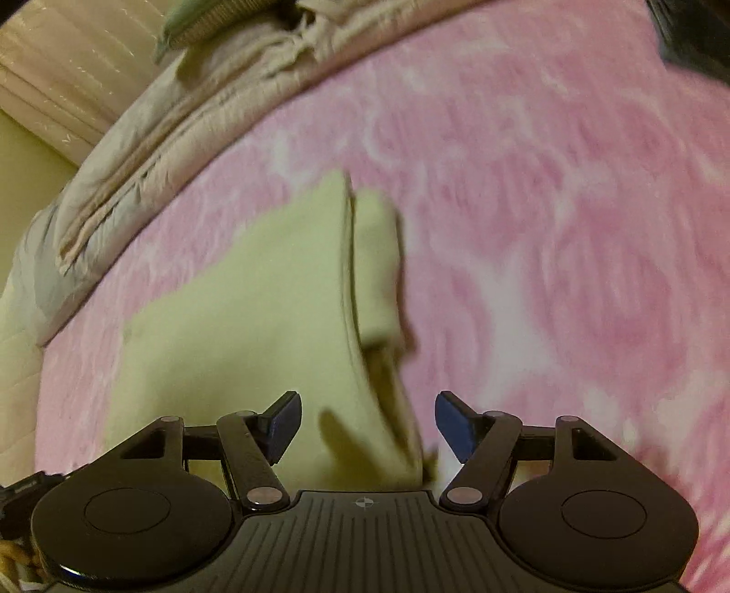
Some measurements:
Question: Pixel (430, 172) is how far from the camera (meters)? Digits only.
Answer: 0.27

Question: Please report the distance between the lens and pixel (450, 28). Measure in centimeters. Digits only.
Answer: 37

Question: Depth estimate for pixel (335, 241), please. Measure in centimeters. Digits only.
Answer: 24

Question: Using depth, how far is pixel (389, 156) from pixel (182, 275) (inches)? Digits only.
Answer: 12

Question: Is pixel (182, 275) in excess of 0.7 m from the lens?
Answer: No

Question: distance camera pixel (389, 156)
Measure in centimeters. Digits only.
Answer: 30

